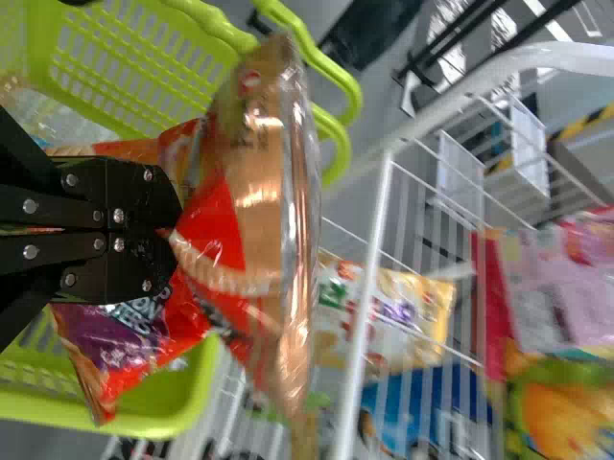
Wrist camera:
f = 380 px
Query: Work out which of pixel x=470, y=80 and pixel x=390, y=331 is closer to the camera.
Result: Pixel x=470, y=80
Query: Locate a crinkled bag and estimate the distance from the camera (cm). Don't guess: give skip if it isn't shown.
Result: x=251, y=216, 13.3 cm
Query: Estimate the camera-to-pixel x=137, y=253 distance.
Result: 13.7 cm
